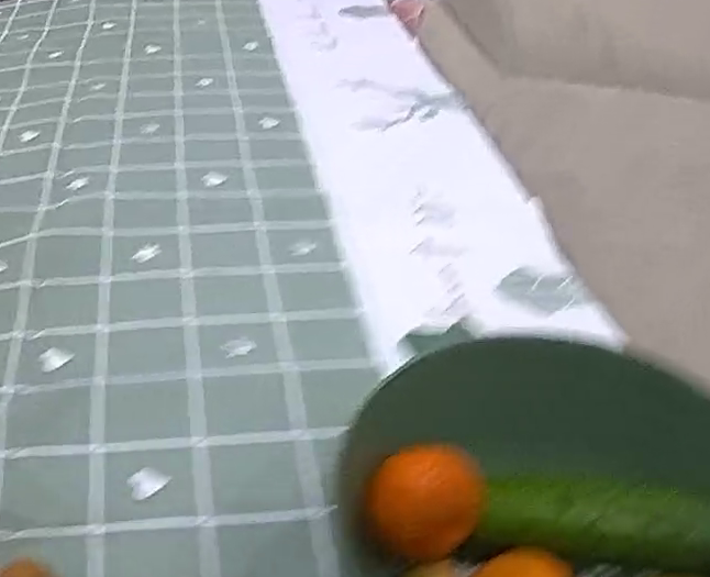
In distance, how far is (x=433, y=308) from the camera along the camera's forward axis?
1.618ft

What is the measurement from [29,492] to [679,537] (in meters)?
0.285

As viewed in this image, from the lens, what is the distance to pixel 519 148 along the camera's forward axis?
0.692m

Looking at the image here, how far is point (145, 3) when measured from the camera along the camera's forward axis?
0.940 meters

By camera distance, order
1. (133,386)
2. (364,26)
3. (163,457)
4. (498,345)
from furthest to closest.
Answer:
(364,26), (133,386), (163,457), (498,345)

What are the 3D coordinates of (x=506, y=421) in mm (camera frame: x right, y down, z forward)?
(67, 57, 357)

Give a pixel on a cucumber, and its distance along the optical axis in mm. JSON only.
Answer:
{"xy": [627, 526], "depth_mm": 304}

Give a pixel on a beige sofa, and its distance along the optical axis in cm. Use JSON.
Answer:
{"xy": [692, 229], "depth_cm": 60.6}

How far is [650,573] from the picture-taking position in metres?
0.305

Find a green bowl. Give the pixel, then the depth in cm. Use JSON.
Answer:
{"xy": [529, 363], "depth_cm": 35.1}

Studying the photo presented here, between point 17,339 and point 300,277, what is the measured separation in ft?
0.567

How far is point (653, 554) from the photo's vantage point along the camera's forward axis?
29.9cm

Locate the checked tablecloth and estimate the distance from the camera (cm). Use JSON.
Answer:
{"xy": [112, 208], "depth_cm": 55.2}

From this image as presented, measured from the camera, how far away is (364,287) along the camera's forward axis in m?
0.503

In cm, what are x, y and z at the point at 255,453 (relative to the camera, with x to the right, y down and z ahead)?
(-4.7, 7.8, 38.6)

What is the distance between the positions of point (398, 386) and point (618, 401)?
10.5 centimetres

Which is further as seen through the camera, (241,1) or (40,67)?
(241,1)

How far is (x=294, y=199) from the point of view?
0.578 metres

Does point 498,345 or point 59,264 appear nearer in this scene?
point 498,345

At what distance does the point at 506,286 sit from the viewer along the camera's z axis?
0.519 m

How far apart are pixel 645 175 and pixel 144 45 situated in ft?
1.648
